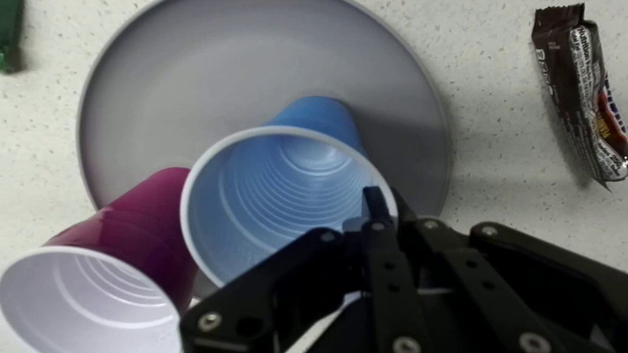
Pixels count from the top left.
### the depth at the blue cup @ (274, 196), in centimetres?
It's roughly 21.8 cm from the lens.

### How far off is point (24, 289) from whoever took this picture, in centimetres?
It's roughly 18.4 cm from the lens.

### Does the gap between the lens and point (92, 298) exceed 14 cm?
Yep.

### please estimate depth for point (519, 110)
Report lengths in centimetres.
Point (519, 110) sits about 25.3 cm away.

